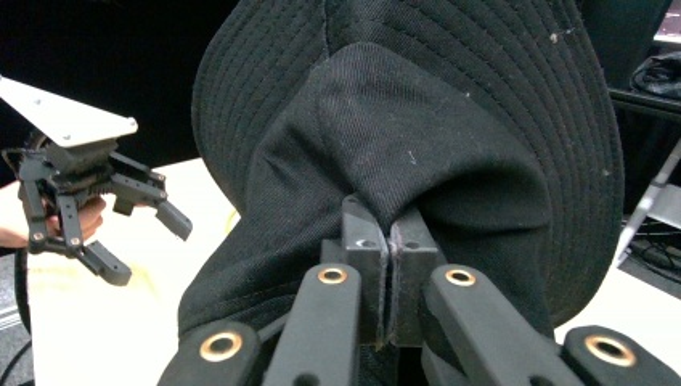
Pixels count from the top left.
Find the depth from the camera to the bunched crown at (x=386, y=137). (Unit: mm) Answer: Somewhere near 92 millimetres.
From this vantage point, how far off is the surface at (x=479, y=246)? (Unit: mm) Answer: 97 millimetres or so.
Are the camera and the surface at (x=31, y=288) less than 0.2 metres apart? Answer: No.
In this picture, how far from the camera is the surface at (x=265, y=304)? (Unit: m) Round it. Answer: The camera is 0.09 metres from the surface at (x=265, y=304).
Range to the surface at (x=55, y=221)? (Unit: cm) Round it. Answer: It's about 28 centimetres away.
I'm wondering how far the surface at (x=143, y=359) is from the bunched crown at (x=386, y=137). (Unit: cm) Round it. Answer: 34 centimetres or so.
